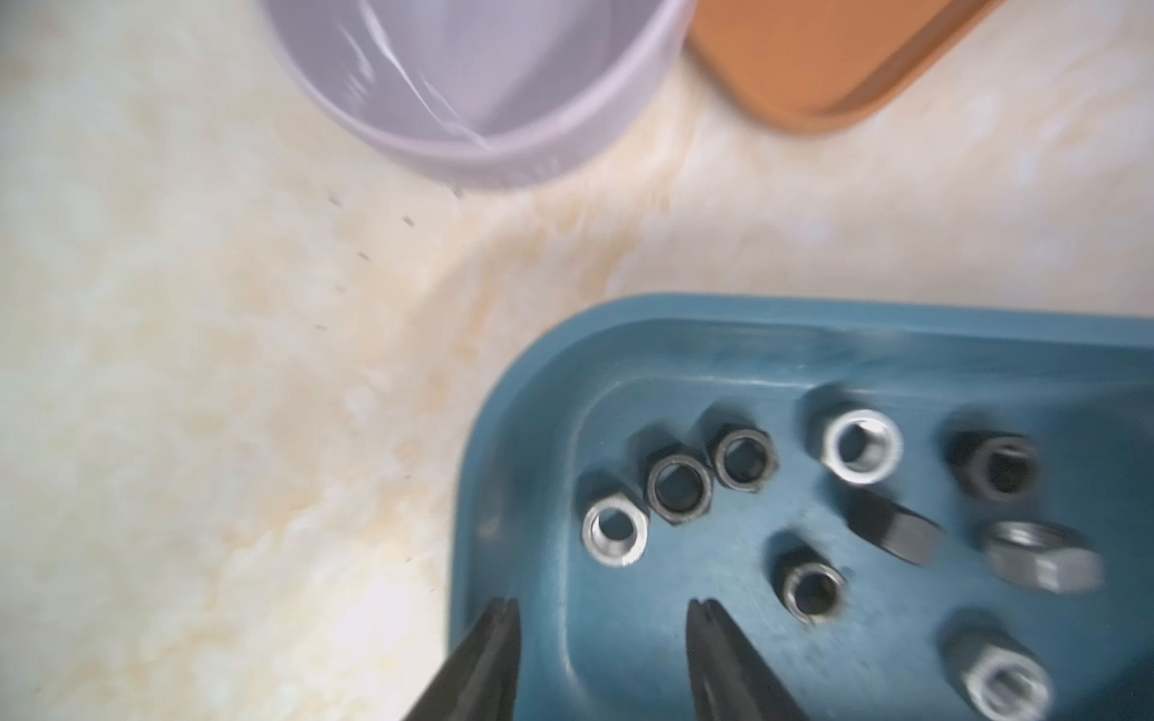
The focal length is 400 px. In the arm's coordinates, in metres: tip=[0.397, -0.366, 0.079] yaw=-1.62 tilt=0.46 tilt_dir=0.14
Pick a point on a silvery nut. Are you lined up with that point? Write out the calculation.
Silvery nut: at (615, 532)
Going straight down, the gripper lands at: (603, 525)
Gap right in the image ≈ 0.005 m
Gap up in the image ≈ -0.003 m
Image right, in the arm's axes = (cos(yaw), sin(yaw)) = (cos(-1.62), sin(-1.62)) = (-0.049, -0.999)
Image up, in the arm's axes = (-sin(yaw), cos(yaw)) = (0.999, -0.049)
Move = gap right * image right + gap up * image up = 0.005 * (-0.049, -0.999) + (-0.003) * (0.999, -0.049) = (-0.003, -0.005) m
Goal = tip + move = (0.397, -0.366) + (-0.003, -0.005) = (0.394, -0.371) m
Distance to move = sqrt((-0.003)^2 + (-0.005)^2) = 0.006 m
Lined up (within 0.02 m)? 0.006 < 0.02, so yes
